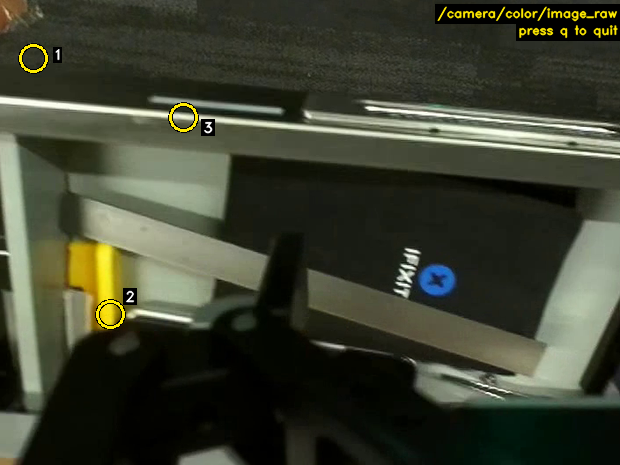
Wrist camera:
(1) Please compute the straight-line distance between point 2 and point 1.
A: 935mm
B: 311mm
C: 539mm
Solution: A
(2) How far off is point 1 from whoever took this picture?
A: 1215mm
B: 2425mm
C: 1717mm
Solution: A
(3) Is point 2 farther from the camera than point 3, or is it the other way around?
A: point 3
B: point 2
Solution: B
